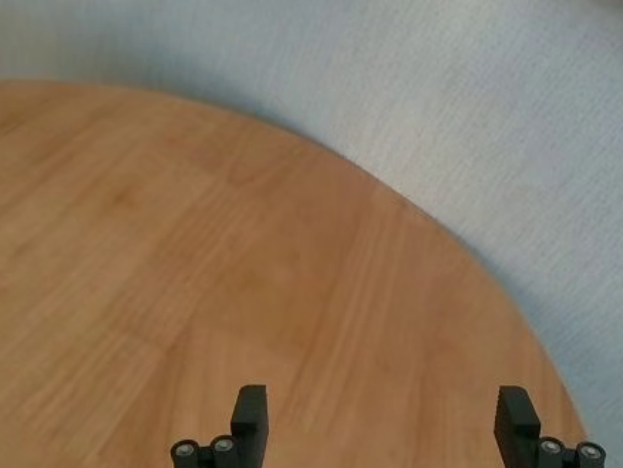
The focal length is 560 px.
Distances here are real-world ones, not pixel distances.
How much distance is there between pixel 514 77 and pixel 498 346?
0.696ft

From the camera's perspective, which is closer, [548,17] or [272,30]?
[548,17]

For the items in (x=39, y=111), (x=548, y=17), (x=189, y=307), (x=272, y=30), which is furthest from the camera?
(x=272, y=30)

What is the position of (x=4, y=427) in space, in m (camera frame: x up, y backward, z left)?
(-0.093, -0.275, 0.148)

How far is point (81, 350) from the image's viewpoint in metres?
0.316

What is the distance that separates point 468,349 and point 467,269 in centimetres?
9.3

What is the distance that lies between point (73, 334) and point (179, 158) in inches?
7.35

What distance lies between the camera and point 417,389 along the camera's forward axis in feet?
1.226

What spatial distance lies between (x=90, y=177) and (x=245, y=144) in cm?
14.3

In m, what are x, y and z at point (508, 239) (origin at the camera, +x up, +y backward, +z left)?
(-0.005, -0.500, -0.179)

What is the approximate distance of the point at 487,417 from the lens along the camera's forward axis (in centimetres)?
37.5

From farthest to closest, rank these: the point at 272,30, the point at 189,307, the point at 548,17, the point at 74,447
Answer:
the point at 272,30 → the point at 548,17 → the point at 189,307 → the point at 74,447

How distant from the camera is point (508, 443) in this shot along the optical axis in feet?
0.486

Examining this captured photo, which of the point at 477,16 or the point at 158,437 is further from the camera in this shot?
the point at 477,16

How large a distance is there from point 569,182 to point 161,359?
0.342 meters

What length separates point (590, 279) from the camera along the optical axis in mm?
474

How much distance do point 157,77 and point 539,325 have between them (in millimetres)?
475

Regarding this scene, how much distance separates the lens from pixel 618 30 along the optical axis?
385mm

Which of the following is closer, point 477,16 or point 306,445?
point 306,445

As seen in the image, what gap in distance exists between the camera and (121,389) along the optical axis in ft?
1.009

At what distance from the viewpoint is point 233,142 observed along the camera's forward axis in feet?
1.661

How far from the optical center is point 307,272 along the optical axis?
420 mm

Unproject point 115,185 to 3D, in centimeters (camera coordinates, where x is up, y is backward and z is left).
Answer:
(3.5, -41.8, 14.2)
